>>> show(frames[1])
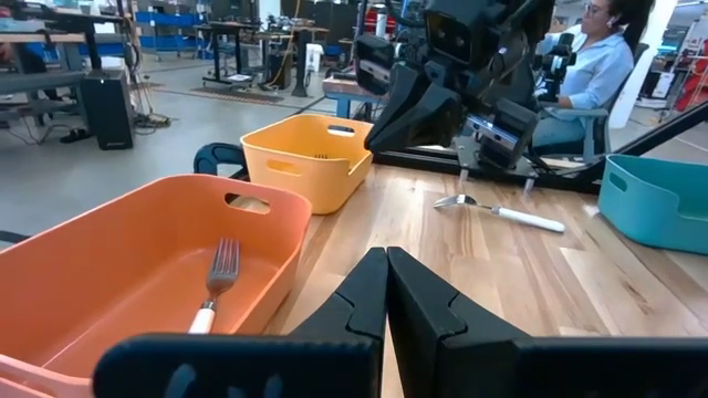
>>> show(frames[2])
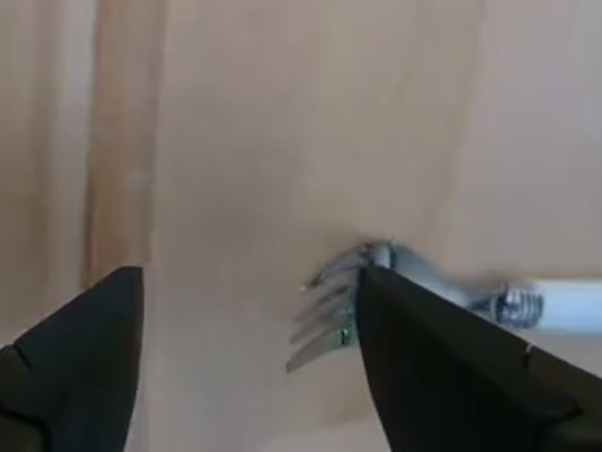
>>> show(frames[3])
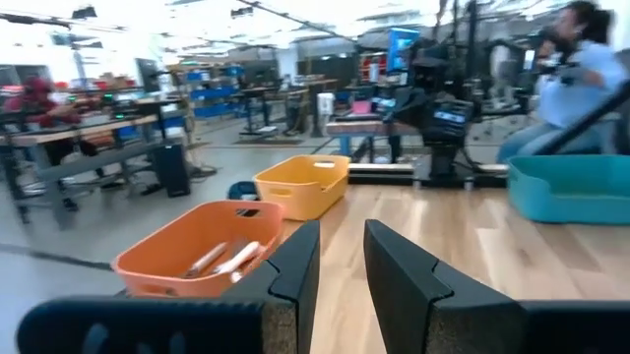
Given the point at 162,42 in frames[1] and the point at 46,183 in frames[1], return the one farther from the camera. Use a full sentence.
Of the point at 162,42 in frames[1] and the point at 46,183 in frames[1], the more distant from the viewpoint is the point at 162,42 in frames[1].
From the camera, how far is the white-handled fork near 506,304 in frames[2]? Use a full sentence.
From where the picture was taken, the white-handled fork near 506,304 in frames[2] is about 0.5 feet away.
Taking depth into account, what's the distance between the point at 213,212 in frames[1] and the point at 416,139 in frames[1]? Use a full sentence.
The vector from the point at 213,212 in frames[1] to the point at 416,139 in frames[1] has a length of 0.7 feet.
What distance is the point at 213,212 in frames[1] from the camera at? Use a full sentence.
The distance from the camera to the point at 213,212 in frames[1] is 1.1 feet.
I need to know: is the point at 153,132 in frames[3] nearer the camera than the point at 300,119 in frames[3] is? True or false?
true
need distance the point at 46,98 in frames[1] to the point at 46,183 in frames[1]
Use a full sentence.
The direct distance between the point at 46,98 in frames[1] and the point at 46,183 in frames[1] works out to 4.8 feet.
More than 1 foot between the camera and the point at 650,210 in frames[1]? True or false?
true
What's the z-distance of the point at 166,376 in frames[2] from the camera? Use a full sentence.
Seen from the camera, the point at 166,376 in frames[2] lies at a depth of 0.4 feet.
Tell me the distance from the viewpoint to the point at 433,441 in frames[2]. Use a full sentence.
The z-distance from the camera to the point at 433,441 in frames[2] is 0.3 feet.
